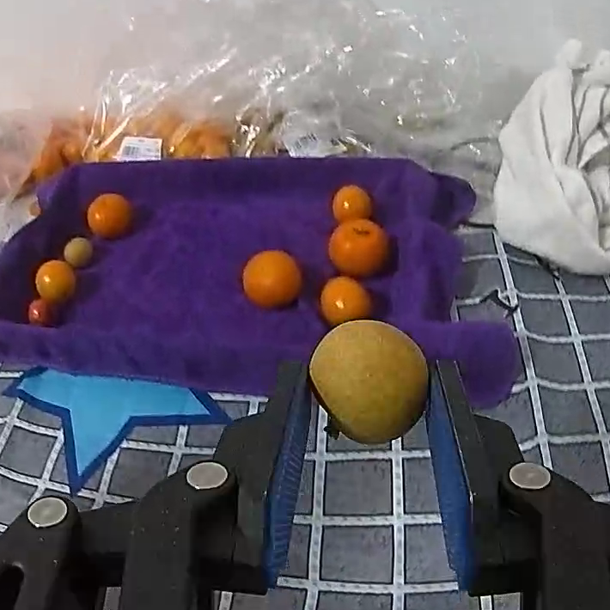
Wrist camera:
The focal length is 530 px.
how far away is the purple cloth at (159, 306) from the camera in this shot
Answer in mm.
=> 364 mm.
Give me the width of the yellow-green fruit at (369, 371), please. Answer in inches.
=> 0.9 in.
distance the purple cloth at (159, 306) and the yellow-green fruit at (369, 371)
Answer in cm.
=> 29.8 cm.
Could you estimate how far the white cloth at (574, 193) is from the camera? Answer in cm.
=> 35.4 cm.
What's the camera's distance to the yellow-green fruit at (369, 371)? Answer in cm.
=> 10.8 cm.
